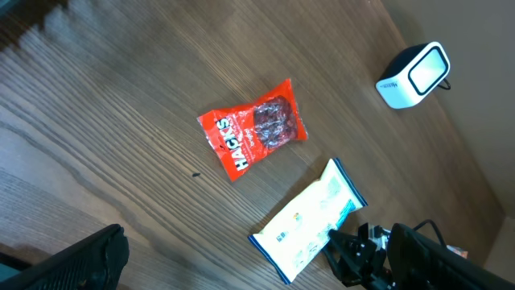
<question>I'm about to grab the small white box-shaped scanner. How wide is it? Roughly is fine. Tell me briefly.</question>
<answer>My estimate is 99 mm.</answer>
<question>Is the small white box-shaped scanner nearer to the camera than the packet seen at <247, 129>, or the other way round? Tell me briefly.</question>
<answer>The packet is nearer.</answer>
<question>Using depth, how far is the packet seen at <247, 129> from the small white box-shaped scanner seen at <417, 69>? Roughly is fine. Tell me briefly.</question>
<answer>Best guess: 374 mm.</answer>
